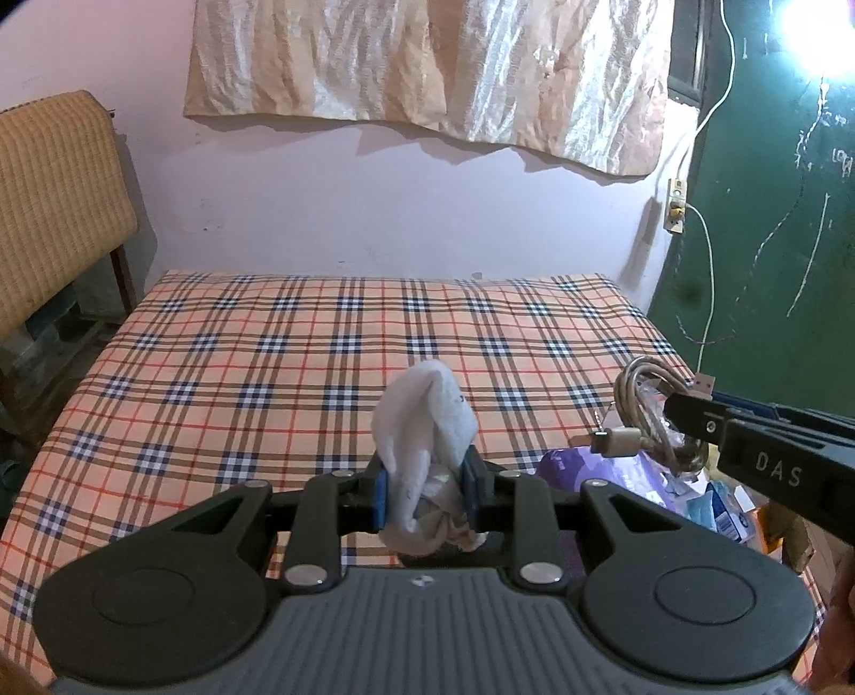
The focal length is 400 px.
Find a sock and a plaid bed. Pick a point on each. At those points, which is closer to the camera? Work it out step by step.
Sock: at (428, 423), depth ~ 12.9 cm
Plaid bed: at (267, 375), depth ~ 45.1 cm
Compare the depths: 12.9 < 45.1
Closer: sock
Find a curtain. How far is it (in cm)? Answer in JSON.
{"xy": [428, 70], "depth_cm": 76.5}
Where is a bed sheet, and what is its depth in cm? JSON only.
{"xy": [300, 342], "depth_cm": 50.3}
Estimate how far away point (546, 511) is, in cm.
8.2
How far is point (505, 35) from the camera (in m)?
0.70
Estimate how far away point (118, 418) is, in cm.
35.8
